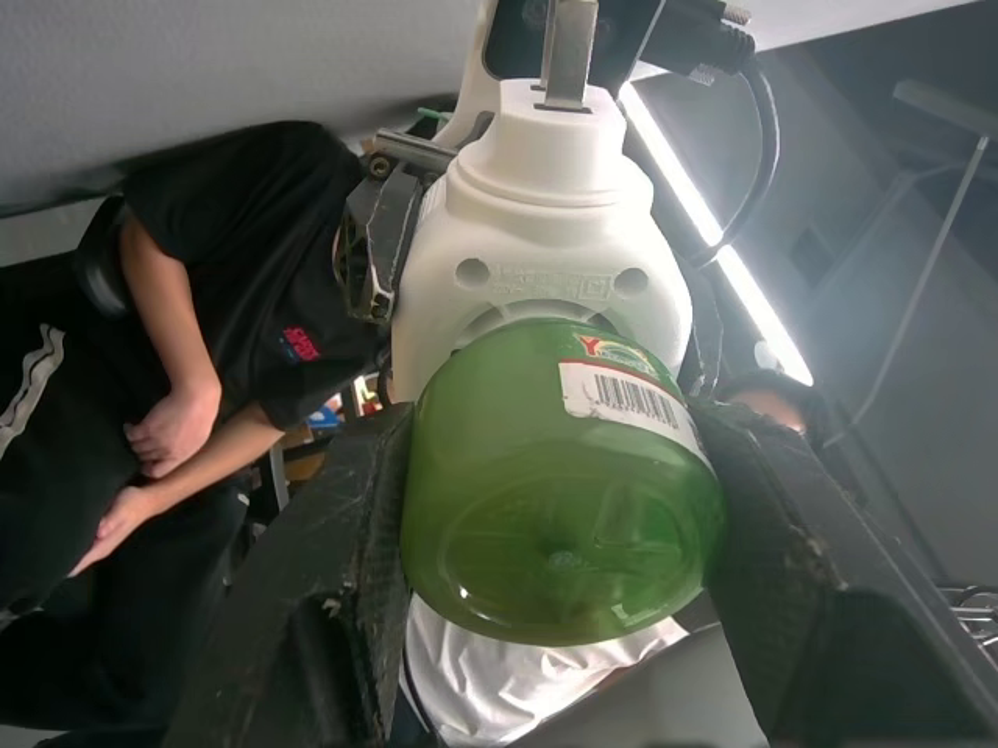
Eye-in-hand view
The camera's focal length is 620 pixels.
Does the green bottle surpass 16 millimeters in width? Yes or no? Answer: Yes
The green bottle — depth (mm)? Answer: 72
